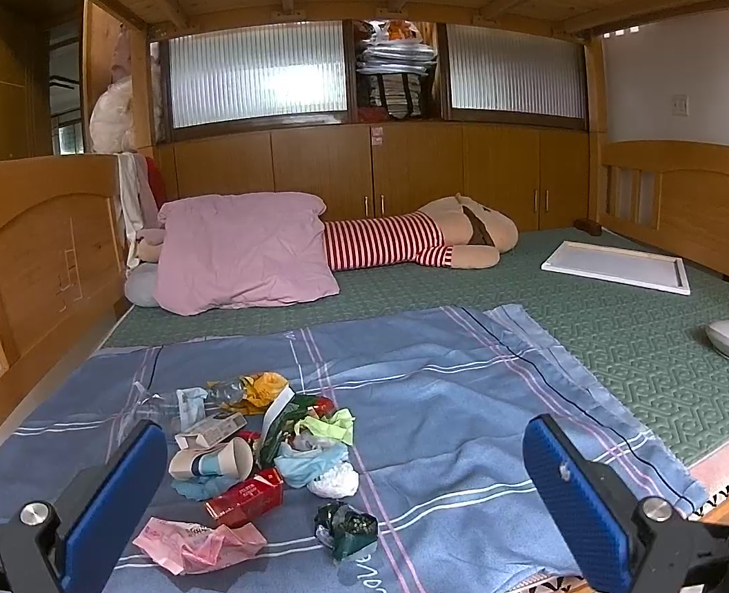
Operator: By what amount is the plush toy at (x=425, y=243) deeper than the blue sheet at (x=466, y=405) (mm)? No need to be exact. Reply in plain English.
Robot: The additional distance from the camera to the plush toy at (x=425, y=243), beyond the blue sheet at (x=466, y=405), is 727 mm.
Operator: Order the spot at (x=351, y=233) and the pink pillow at (x=242, y=253) by distance to the camera: which is closest? Reply in plain English.
Robot: From the camera's viewpoint, the closer of the spot at (x=351, y=233) and the pink pillow at (x=242, y=253) is the pink pillow at (x=242, y=253).
Operator: What distance is there between the pink pillow at (x=242, y=253) and the blue sheet at (x=466, y=405) (mm)? No need to be exact. Reply in plain English.
Robot: The estimated distance from the blue sheet at (x=466, y=405) to the pink pillow at (x=242, y=253) is 750 mm.
Operator: For my depth test, please say which of the spot at (x=643, y=143) and the spot at (x=577, y=334) is the farther object. Reply in plain English.
Robot: Comparing how far the spot at (x=643, y=143) and the spot at (x=577, y=334) are from the camera, the farther is the spot at (x=643, y=143).
Operator: Say the depth of the spot at (x=183, y=215). [mm] No need to be exact. Reply in plain English.
Robot: Along the camera's viewing axis, the spot at (x=183, y=215) is 1153 mm out.
